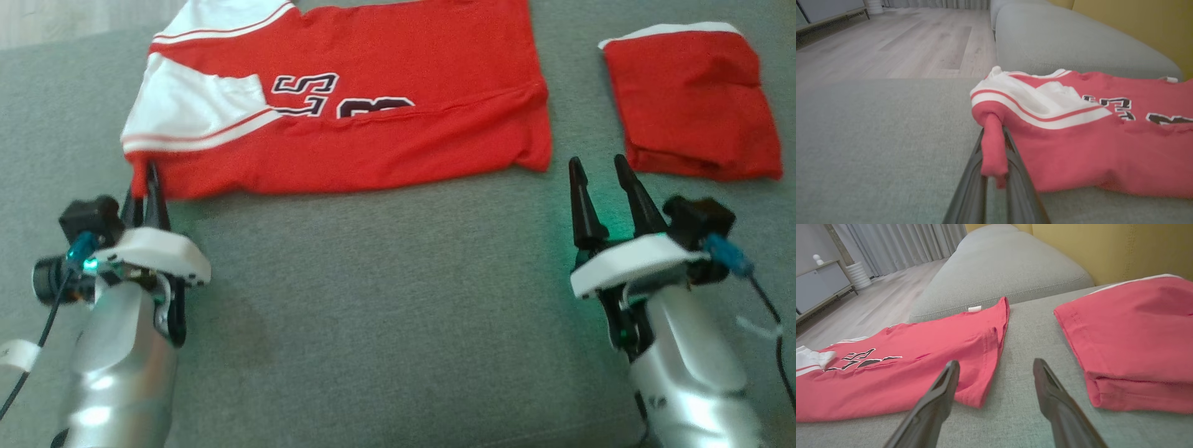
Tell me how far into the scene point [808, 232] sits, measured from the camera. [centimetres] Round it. 235 centimeters
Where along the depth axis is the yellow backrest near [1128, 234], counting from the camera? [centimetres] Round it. 41 centimeters
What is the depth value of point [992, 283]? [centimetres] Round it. 54 centimeters
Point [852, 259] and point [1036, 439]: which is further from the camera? point [852, 259]
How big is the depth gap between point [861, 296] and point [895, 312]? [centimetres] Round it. 81 centimeters
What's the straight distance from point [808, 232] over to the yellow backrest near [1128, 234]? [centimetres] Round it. 353 centimeters
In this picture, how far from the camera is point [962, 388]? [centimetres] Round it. 17 centimeters
